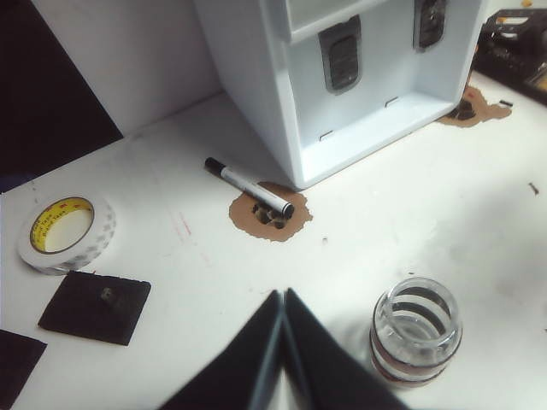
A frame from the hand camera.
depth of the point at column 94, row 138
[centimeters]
about 59.3 cm
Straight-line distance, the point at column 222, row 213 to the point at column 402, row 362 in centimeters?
about 28.4 cm
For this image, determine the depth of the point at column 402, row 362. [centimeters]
about 27.2 cm
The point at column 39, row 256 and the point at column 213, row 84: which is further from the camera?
the point at column 213, row 84
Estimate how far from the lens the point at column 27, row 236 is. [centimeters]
about 49.0 cm
